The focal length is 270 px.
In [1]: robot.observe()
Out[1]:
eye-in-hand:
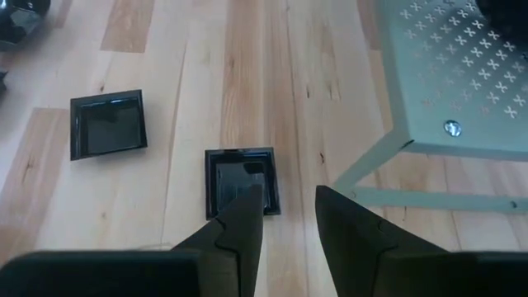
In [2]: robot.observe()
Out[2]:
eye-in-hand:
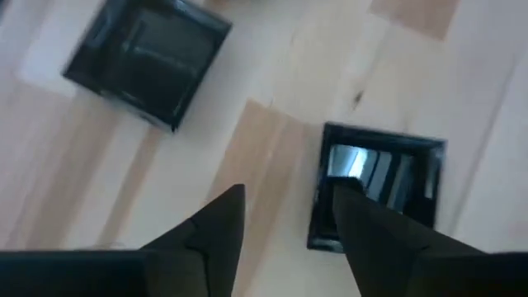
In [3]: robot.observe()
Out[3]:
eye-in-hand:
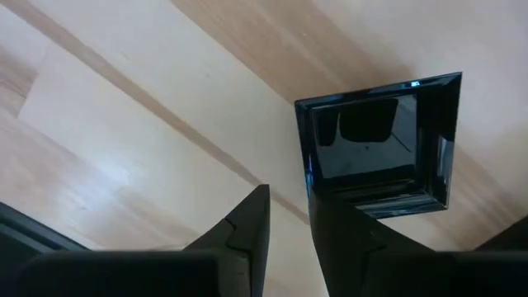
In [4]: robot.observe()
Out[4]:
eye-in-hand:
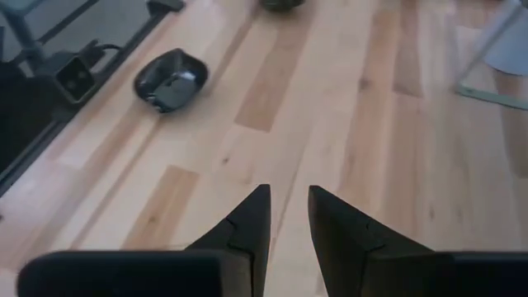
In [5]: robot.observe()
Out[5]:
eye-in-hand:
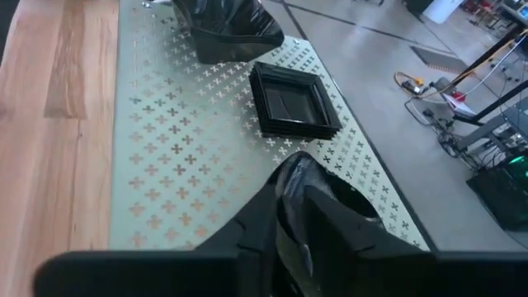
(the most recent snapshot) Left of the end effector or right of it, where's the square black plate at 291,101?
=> right
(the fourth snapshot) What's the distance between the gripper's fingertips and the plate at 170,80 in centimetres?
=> 28 cm
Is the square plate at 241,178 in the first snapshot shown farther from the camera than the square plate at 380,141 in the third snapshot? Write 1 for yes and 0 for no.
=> 1
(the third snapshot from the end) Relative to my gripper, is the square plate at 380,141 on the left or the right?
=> right
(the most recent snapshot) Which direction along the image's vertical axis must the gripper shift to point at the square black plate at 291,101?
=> up
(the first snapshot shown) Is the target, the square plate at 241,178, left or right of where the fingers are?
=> left
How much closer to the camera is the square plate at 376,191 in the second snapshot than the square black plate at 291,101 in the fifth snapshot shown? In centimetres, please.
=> 8 cm
